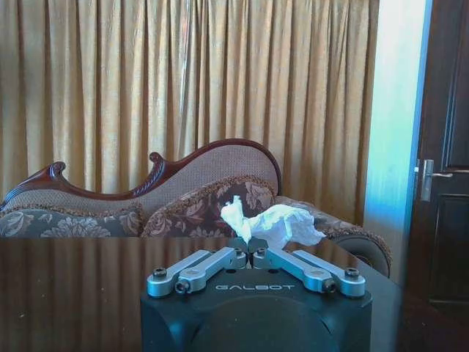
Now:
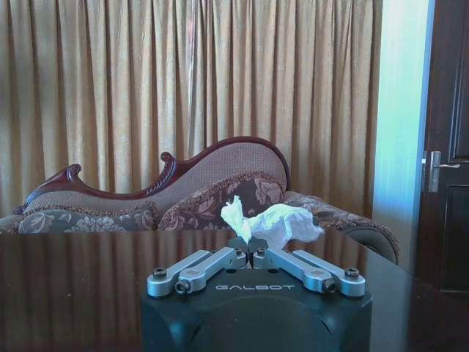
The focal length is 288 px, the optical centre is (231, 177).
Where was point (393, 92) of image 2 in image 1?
[388, 99]
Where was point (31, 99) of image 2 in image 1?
[15, 92]
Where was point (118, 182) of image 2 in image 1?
[105, 181]
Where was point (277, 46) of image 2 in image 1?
[272, 48]
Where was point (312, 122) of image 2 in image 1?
[305, 127]
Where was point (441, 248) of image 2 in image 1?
[432, 258]
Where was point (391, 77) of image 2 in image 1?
[386, 84]
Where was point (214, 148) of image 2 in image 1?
[205, 149]
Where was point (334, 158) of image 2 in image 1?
[326, 163]
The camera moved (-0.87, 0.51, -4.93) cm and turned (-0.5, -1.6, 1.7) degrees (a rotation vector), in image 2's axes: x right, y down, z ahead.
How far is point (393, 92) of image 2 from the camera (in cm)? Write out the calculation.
In image 1: (388, 99)
Lens distortion: small
Without the rotation = (388, 99) rotated by (0.5, 1.6, -1.7) degrees = (397, 90)
Shift in x = 397 - 393 = 4 px, too small to triangulate
Depth by eye ≈ 194.8 cm
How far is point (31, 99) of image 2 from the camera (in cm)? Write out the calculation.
In image 1: (15, 92)
Lens distortion: small
Without the rotation = (15, 92) rotated by (0.5, 1.6, -1.7) degrees = (24, 97)
Shift in x = 24 - 31 = -7 px, too small to triangulate
Depth by eye ≈ 216.3 cm
